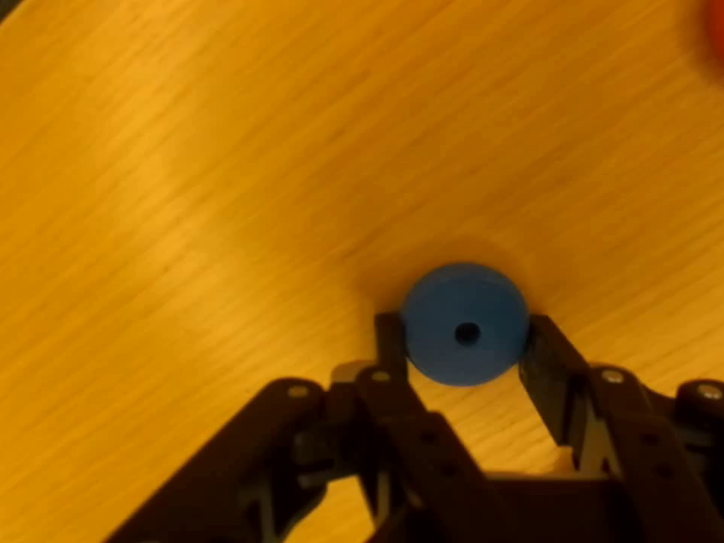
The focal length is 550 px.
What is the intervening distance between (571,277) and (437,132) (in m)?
0.060

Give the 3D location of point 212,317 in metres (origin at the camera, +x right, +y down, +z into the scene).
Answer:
(-0.046, 0.014, 0.172)

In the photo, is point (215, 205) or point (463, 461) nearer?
point (463, 461)

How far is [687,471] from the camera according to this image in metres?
0.088

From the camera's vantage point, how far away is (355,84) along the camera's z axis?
147 mm

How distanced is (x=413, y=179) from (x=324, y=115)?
30mm

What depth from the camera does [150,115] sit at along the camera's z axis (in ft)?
0.491

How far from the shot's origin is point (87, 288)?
0.553ft

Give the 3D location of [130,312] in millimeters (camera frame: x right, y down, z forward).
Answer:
(-72, 13, 171)

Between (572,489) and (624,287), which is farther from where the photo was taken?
(624,287)

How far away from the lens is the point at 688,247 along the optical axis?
16.3 centimetres

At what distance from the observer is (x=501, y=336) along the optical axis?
0.159 meters

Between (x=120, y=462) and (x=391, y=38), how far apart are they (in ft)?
0.537

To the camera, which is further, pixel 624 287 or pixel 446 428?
pixel 624 287

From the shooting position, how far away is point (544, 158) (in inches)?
6.04

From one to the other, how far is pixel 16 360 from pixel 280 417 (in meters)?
0.118

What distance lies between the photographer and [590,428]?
0.114 meters
